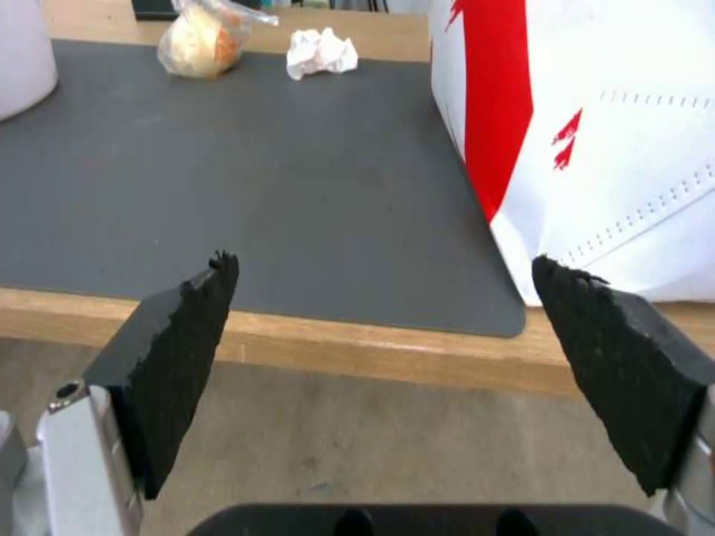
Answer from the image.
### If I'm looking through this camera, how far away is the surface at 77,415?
around 6.4 centimeters

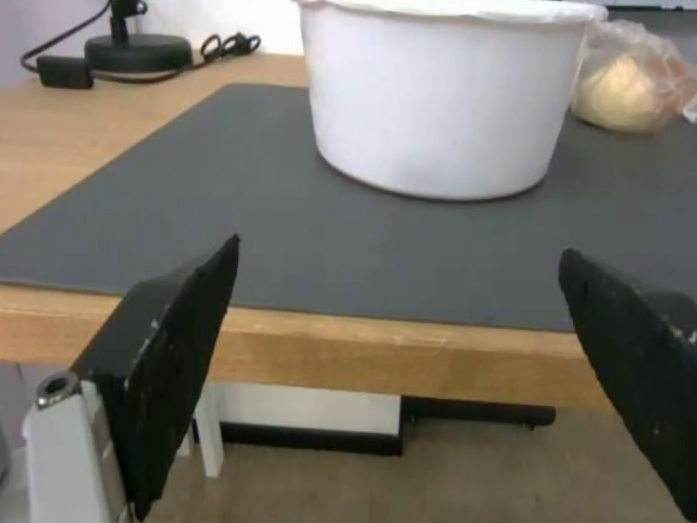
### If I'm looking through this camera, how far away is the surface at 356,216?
around 25.2 centimeters

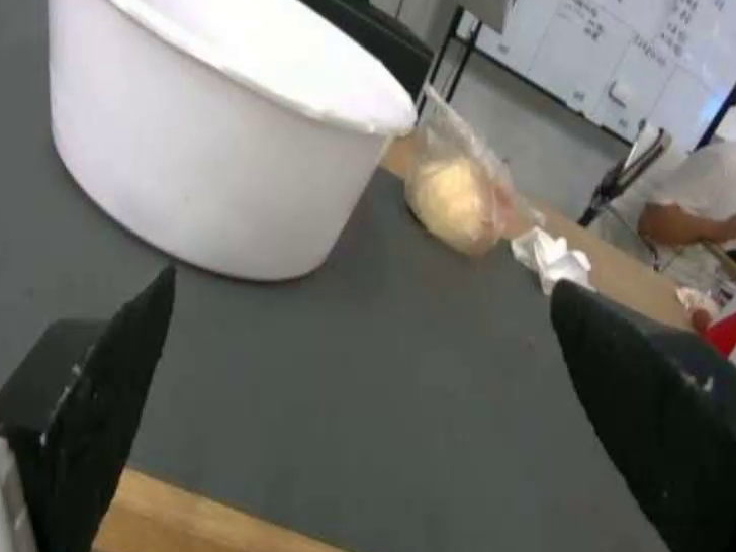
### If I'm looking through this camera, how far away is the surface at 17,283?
around 18.9 centimeters

